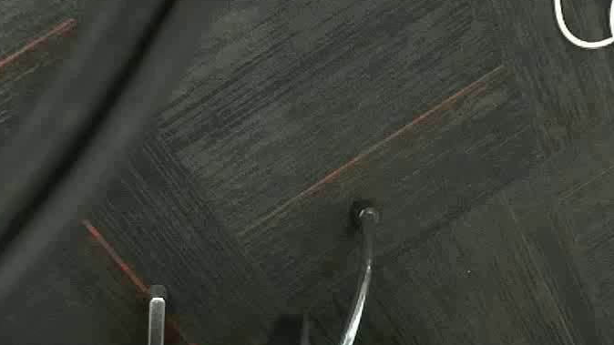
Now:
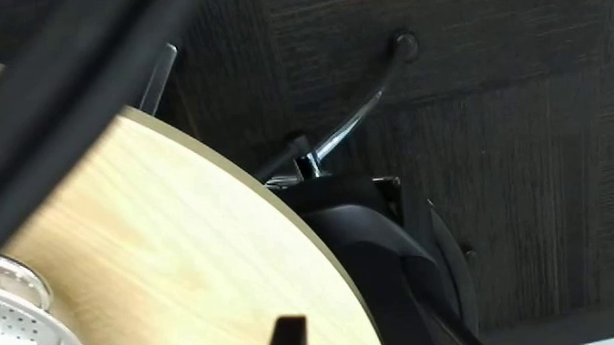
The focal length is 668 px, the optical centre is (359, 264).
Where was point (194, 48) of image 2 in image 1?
[178, 289]
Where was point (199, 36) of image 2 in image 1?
[178, 277]
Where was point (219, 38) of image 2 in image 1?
[197, 272]
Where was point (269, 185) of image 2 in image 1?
out of view
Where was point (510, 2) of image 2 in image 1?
[445, 142]
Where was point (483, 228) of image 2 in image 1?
[493, 333]
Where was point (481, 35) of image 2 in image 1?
[429, 177]
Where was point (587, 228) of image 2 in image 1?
[586, 297]
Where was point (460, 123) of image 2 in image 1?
[439, 255]
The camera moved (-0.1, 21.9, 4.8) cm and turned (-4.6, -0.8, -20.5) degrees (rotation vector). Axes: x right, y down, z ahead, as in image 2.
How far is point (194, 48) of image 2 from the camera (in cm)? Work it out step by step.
In image 1: (178, 289)
Lens distortion: small
With the camera's turn undone = (178, 289) rotated by (4.6, 0.8, 20.5) degrees = (199, 173)
Disparity in y = 173 - 48 = 125 px
Pixels from centre = 173 - 264 = -91 px
Depth = (focal length · move down - pixels from centre · move ahead) / disparity = (668 · 21.9 - (-91) · 4.8) / 125 = (14629.2 - (-436.8)) / 125 = 15066 / 125 = 120.5 cm
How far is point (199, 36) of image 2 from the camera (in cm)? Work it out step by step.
In image 1: (178, 277)
Lens distortion: small
With the camera's turn undone = (178, 277) rotated by (4.6, 0.8, 20.5) degrees = (203, 162)
Disparity in y = 162 - 36 = 126 px
Pixels from centre = 162 - 264 = -102 px
Depth = (focal length · move down - pixels from centre · move ahead) / disparity = (668 · 21.9 - (-102) · 4.8) / 126 = (14629.2 - (-489.6)) / 126 = 15118.8 / 126 = 120.0 cm
